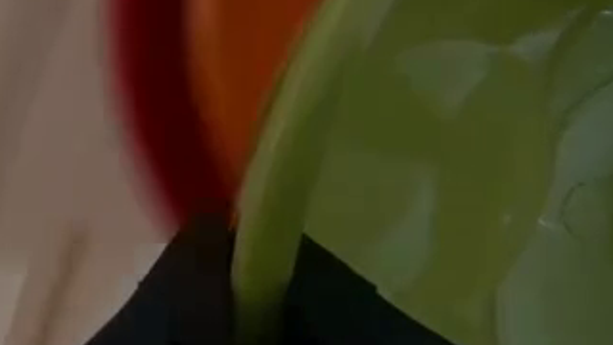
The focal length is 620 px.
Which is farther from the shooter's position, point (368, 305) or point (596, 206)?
point (596, 206)

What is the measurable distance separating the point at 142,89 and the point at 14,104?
115 millimetres

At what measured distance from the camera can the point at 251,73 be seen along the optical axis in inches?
8.15

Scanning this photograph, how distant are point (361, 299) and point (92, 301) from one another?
23.3 cm

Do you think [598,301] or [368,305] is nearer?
[368,305]

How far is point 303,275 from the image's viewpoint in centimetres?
8.2

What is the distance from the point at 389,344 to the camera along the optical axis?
6.5 cm

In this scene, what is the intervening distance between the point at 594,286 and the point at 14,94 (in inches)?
9.16

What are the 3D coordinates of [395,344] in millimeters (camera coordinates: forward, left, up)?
(65, -9, -17)

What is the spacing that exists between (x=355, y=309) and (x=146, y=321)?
0.023 meters

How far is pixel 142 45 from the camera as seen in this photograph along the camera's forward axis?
0.589ft

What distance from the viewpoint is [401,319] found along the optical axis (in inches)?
2.82

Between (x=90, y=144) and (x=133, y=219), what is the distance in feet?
0.131

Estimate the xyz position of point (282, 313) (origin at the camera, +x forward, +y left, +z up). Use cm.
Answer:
(7.7, 0.3, -1.7)

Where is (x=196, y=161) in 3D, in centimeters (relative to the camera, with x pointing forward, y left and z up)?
(19.1, 3.5, 0.3)

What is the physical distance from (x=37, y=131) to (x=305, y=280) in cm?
22.4

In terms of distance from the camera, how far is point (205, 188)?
191mm

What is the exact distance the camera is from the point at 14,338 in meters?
0.268

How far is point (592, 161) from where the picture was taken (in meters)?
0.135

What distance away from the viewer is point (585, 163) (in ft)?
0.443
